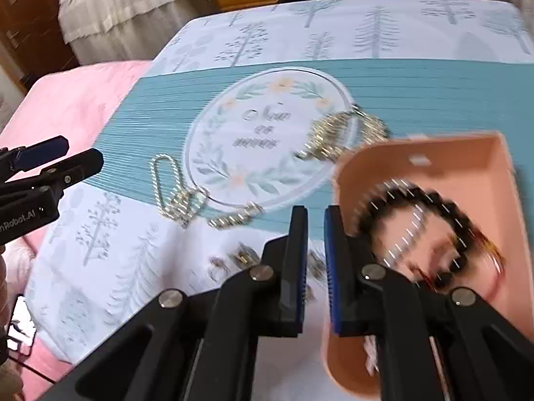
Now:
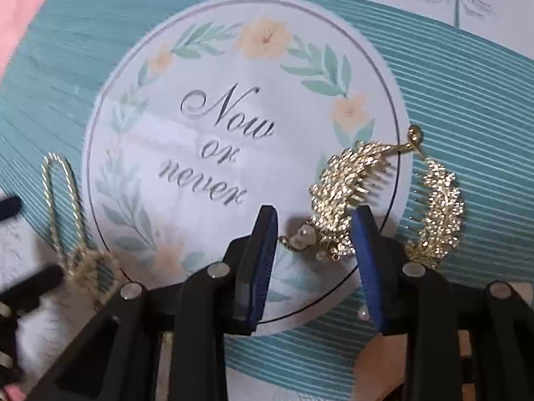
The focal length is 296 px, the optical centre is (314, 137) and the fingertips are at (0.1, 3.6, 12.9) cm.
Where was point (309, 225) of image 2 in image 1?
[308, 146]
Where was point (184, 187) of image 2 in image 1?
[247, 147]
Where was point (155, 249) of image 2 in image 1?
[230, 177]
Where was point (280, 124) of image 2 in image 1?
[293, 113]
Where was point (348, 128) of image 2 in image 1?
[323, 108]
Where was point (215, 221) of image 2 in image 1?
[264, 155]
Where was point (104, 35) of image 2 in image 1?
[188, 98]
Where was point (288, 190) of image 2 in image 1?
[298, 135]
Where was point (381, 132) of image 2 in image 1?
[338, 107]
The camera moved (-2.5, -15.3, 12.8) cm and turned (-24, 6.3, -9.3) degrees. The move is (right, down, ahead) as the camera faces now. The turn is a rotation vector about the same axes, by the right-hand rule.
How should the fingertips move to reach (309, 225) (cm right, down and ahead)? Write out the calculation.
In image 1: (308, 146)
Lens distortion: small
With the camera's turn undone = (308, 146) rotated by (24, -6.3, 9.3) degrees = (282, 12)
Shift in y = 12 − 225 = -213 px
Pixels from centre = 12 − 137 = -125 px
Depth = (focal length × move down − pixels from centre × move ahead) / shift = (296 × (-15.3) − (-125) × 12.8) / (-213) = (-4528.8 − (-1600)) / (-213) = -2928.8 / (-213) = 13.8 cm
Right of the camera ≈ -0.2 cm
Down from the camera ≈ 4.3 cm
Offset = (right, down, depth) − fingertips = (-0.2, 4.3, 13.8) − (0.1, 3.6, 12.9) = (-0.3, 0.7, 0.9) cm
Is that point where the fingertips would close? maybe
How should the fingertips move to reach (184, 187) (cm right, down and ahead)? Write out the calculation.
In image 1: (247, 147)
Lens distortion: significant, but it mostly cancels in the depth
With the camera's turn undone = (247, 147) rotated by (24, -6.3, 9.3) degrees = (214, 0)
Shift in y = 0 − 187 = -187 px
Pixels from centre = 0 − 137 = -137 px
Depth = (focal length × move down − pixels from centre × move ahead) / shift = (296 × (-15.3) − (-137) × 12.8) / (-187) = (-4528.8 − (-1753.6)) / (-187) = -2775.2 / (-187) = 14.8 cm
Right of the camera ≈ -7.1 cm
Down from the camera ≈ 2.8 cm
Offset = (right, down, depth) − fingertips = (-7.1, 2.8, 14.8) − (0.1, 3.6, 12.9) = (-7.2, -0.8, 1.9) cm
Is that point where the fingertips would close? no
